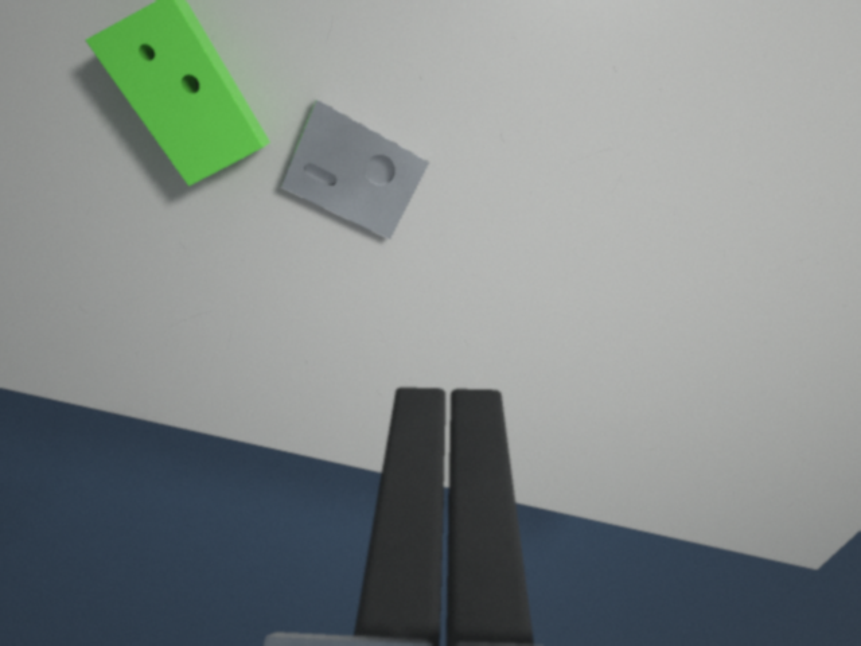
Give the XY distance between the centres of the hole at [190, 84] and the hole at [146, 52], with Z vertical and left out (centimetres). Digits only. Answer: 2.7
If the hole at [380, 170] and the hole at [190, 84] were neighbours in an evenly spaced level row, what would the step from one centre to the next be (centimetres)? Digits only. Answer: 13.3
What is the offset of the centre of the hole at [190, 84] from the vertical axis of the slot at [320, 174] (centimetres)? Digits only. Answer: 9.6
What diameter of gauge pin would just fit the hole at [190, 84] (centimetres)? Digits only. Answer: 1.1
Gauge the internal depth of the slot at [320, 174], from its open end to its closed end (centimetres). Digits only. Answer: 0.9
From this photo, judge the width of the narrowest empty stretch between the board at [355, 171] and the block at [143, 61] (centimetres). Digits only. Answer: 1.9
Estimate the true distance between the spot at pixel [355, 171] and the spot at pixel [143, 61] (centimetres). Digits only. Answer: 14.6
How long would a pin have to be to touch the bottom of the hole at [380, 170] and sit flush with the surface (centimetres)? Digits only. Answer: 0.8
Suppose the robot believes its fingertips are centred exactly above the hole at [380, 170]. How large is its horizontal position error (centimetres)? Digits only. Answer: 2.2
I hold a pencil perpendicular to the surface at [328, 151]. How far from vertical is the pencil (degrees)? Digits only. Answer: 0
